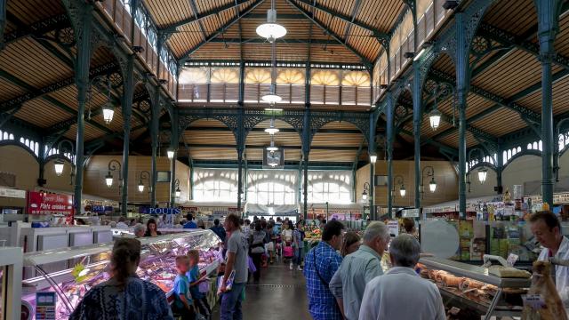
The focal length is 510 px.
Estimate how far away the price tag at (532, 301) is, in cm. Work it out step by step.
Edges: (523, 301), (544, 302)
True size: about 13.4 cm
Apparent size = sqrt((544 - 523)^2 + (302 - 301)^2) = 21 px
Depth = focal length * true size / apparent size = 510 * 13.4 / 21 = 325.4 cm
